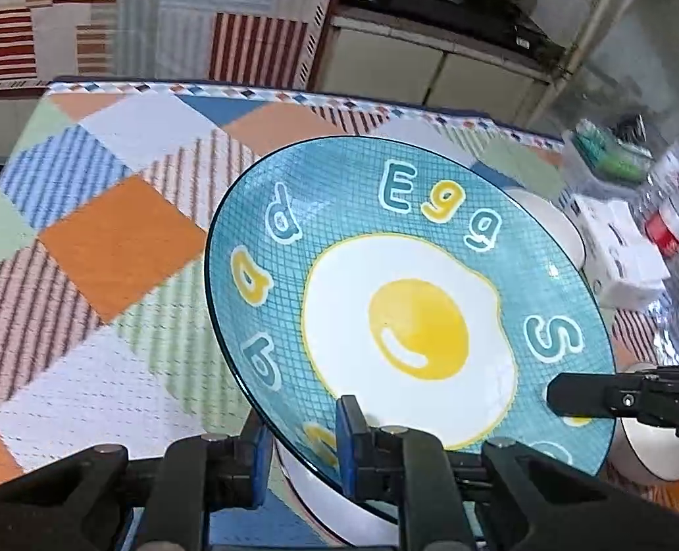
Q: I'm wondering how far the spot at 441,511 is from the spot at 340,280. Give it in m.
A: Approximately 0.147 m.
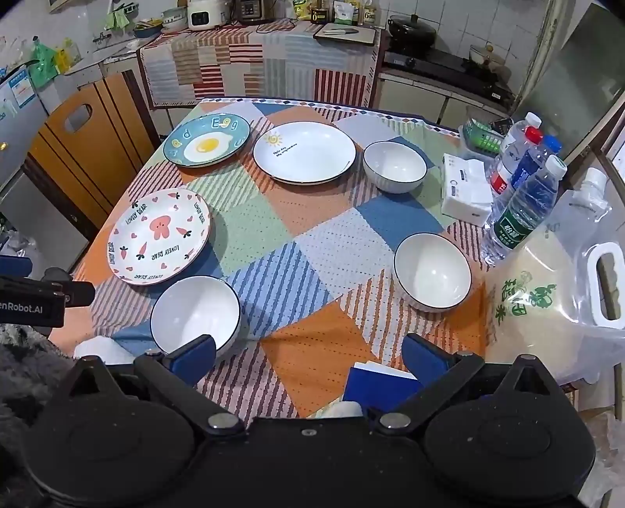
Q: I'm wondering how far the spot at 170,197 is from the spot at 472,336. Give it in m.
A: Approximately 0.563 m.
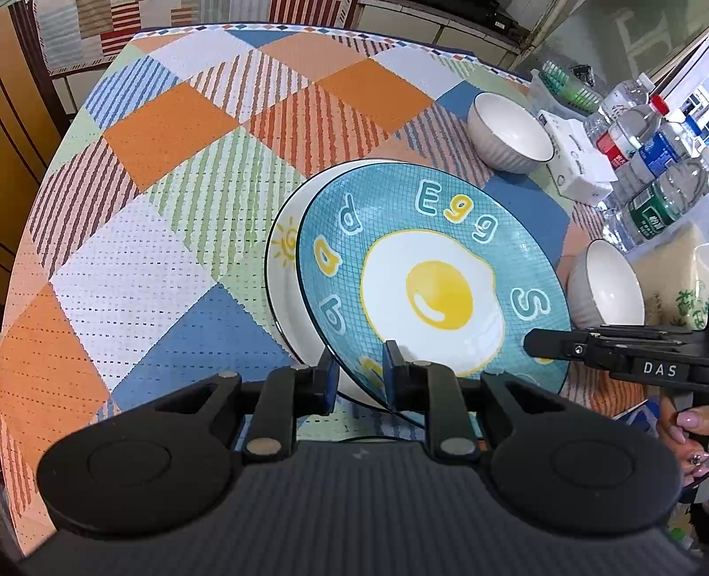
Q: I'm wondering how far the spot at 446,92 is from the spot at 260,114. Give it in m.
A: Approximately 0.277 m.
